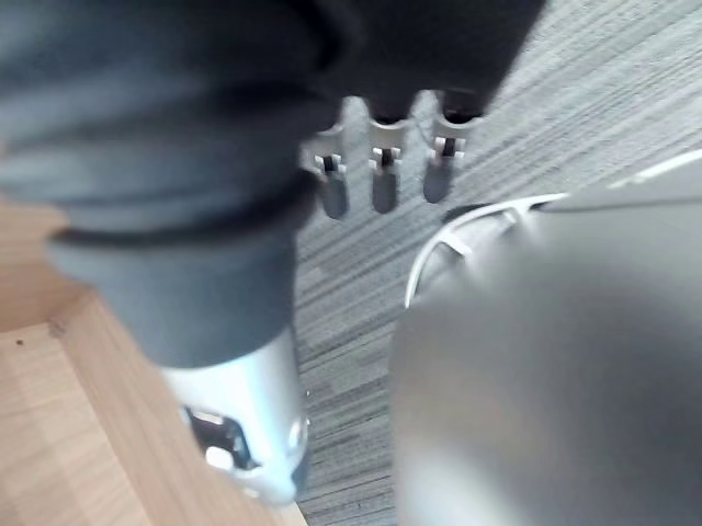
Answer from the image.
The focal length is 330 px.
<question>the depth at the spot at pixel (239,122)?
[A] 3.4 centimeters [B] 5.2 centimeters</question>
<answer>B</answer>
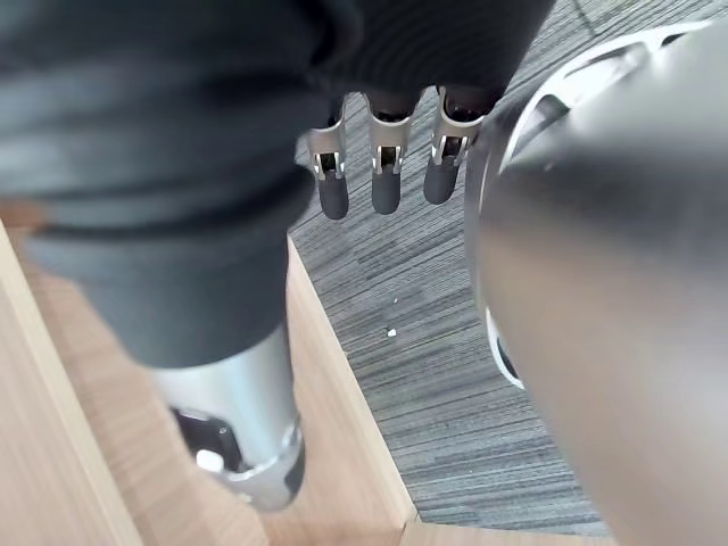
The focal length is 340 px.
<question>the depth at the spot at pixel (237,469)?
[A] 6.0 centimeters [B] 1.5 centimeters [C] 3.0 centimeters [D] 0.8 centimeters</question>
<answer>A</answer>
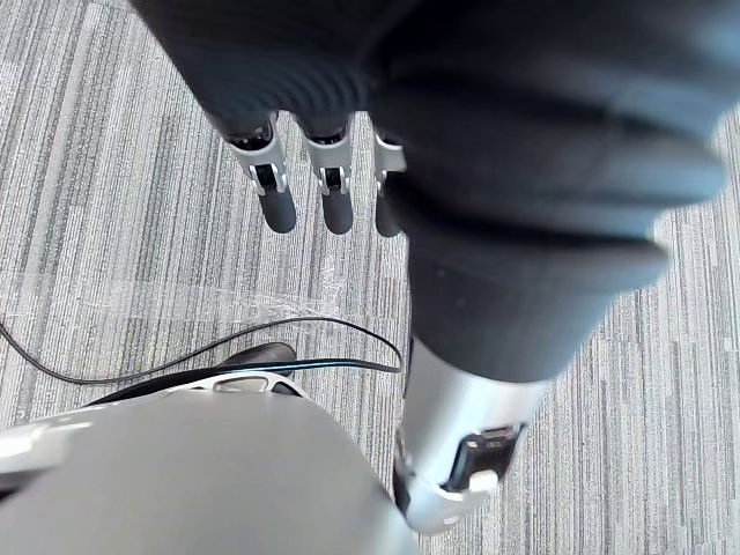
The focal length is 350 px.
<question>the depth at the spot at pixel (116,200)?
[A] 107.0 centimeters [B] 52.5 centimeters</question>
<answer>B</answer>
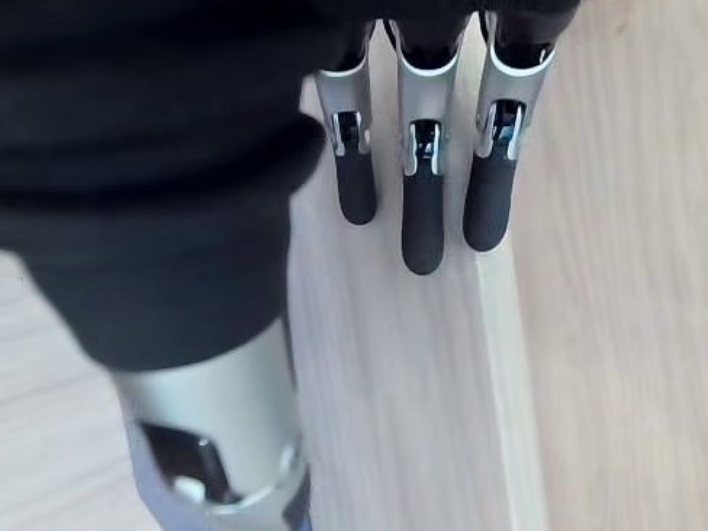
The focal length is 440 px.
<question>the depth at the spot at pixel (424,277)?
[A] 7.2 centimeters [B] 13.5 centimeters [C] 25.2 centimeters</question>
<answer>B</answer>
